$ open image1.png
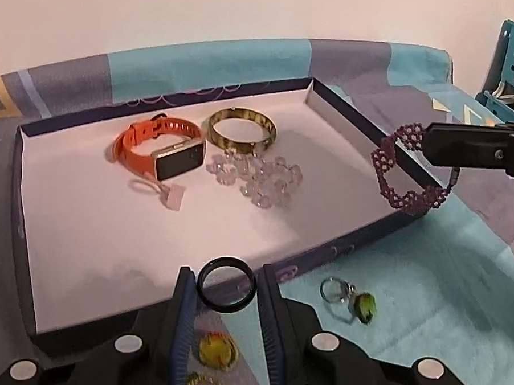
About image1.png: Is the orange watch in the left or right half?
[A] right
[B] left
B
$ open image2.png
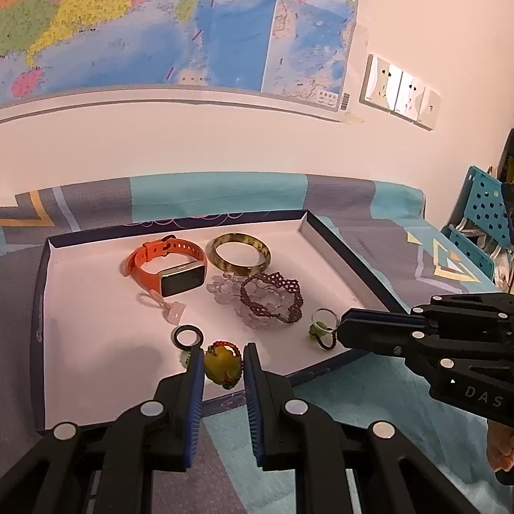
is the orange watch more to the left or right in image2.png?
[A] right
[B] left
B
